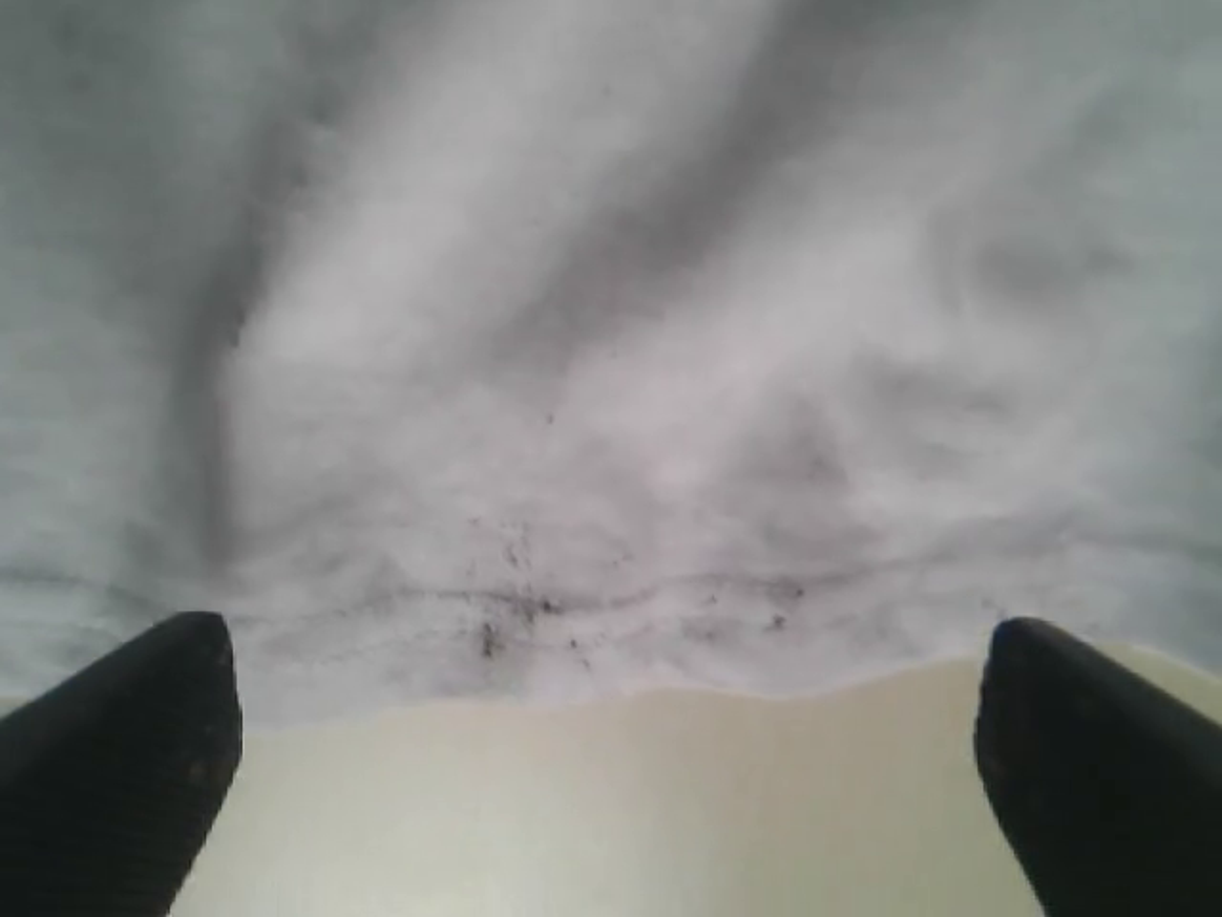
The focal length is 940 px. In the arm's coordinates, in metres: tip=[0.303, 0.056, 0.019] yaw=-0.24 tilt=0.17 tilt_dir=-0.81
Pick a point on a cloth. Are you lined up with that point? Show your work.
Cloth: at (728, 344)
Spot straight below the gripper: (585, 550)
Gap right in the picture: about 0.022 m
Gap up in the picture: about 0.033 m
Picture right, in the arm's axes = (cos(yaw), sin(yaw)) = (cos(-0.24), sin(-0.24)) = (0.971, -0.238)
Picture up, in the arm's axes = (-sin(yaw), cos(yaw)) = (0.238, 0.971)
Move = gap right * picture right + gap up * picture up = 0.022 * (0.971, -0.238) + 0.033 * (0.238, 0.971) = (0.029, 0.027) m
New position = tip + move = (0.303, 0.056) + (0.029, 0.027) = (0.332, 0.083) m
Distance to move = sqrt(0.029^2 + 0.027^2) = 0.040 m
Lined up (within 0.02 m)? 0.040 >= 0.02, so no
